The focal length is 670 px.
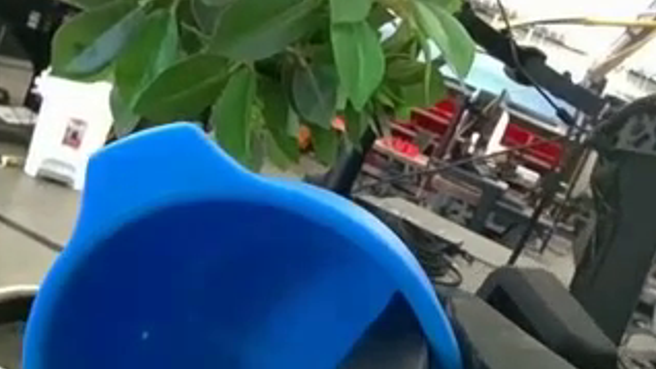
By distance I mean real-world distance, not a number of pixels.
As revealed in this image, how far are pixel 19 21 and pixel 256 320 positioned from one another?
189.57 inches

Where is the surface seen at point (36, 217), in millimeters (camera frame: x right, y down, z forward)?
(-1406, 162, 3329)

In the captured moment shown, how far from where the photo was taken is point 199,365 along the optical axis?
0.402ft

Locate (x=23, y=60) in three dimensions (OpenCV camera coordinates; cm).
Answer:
(-220.4, -89.9, 504.1)

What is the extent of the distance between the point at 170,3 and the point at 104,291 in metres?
0.22

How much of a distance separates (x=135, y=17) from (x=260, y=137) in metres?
0.07

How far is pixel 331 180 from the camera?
3.419 ft

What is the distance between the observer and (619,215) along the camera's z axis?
1.438 ft

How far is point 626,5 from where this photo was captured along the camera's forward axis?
3881 millimetres

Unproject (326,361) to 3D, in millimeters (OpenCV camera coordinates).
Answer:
(0, 32, 120)

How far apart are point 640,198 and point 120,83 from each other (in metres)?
0.33

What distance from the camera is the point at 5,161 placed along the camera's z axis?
3915mm

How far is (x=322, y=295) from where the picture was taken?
0.12 metres

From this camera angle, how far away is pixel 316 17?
10.63 inches

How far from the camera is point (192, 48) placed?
304mm

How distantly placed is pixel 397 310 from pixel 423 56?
8.93 inches

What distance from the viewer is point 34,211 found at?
11.168 feet

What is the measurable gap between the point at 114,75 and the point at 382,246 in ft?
0.77
